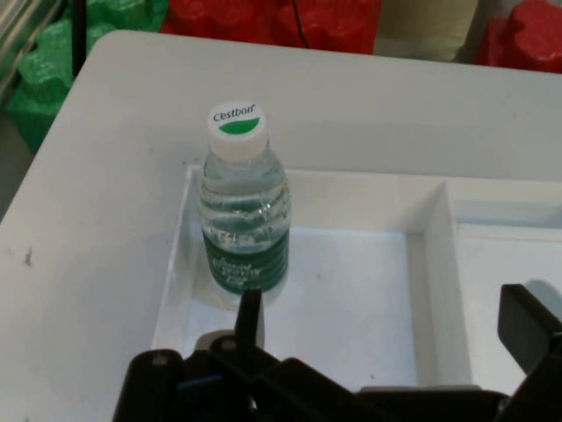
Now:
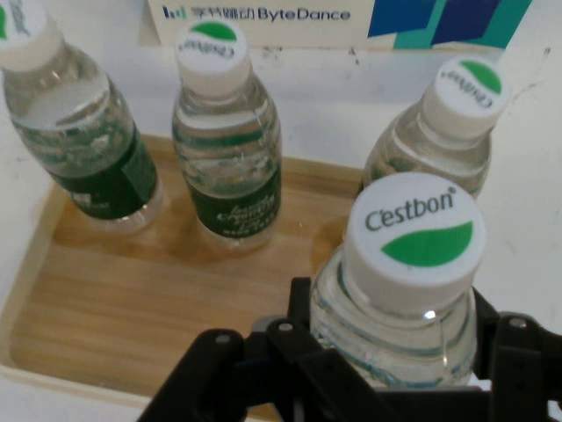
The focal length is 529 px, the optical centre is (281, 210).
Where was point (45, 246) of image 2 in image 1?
out of view
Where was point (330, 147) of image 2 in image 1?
out of view
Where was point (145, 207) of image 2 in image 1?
out of view
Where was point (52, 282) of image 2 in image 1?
out of view
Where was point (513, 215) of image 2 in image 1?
out of view
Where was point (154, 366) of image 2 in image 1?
out of view
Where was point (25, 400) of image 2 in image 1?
out of view
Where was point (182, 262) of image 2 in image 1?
out of view
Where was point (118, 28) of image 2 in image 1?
out of view
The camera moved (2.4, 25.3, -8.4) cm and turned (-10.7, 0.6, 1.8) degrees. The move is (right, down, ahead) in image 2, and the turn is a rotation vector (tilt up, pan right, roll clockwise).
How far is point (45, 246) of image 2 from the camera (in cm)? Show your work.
In image 1: out of view, so can't triangulate
Estimated depth ~ 39.7 cm
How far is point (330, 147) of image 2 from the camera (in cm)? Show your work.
In image 1: out of view, so can't triangulate
Estimated depth ~ 42.9 cm
